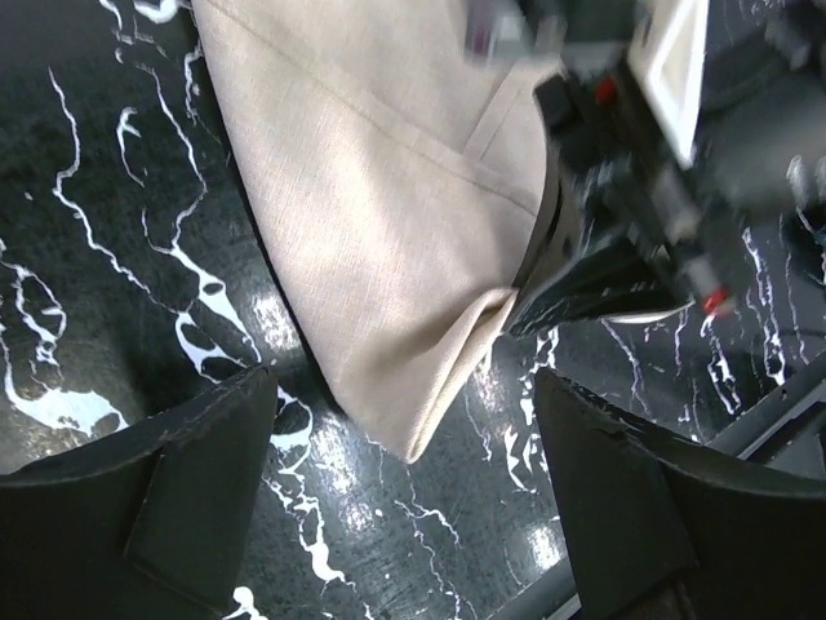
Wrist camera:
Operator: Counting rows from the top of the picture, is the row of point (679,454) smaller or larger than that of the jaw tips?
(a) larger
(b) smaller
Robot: a
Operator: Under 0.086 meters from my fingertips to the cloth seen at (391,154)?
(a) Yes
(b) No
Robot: b
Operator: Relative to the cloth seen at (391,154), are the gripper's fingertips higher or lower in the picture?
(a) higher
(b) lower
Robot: b
